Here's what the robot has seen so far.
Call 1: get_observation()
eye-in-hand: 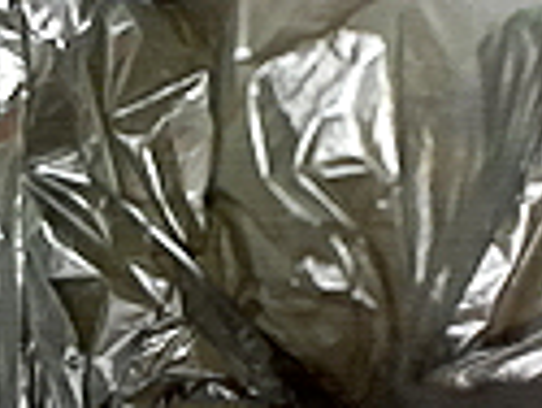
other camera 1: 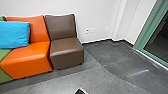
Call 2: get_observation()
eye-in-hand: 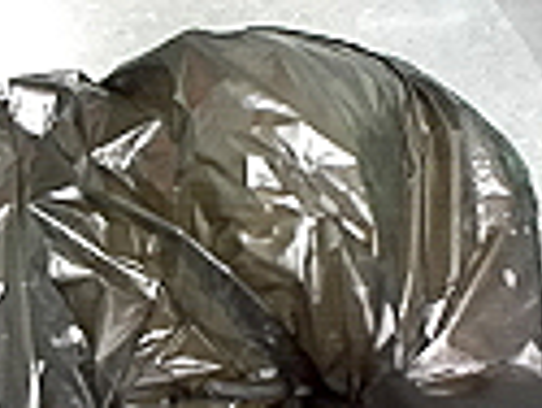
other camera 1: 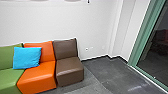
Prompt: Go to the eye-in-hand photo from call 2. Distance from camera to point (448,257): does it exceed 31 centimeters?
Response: no

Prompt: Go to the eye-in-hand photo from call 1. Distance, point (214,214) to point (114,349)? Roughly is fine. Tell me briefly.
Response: approx 6 centimeters

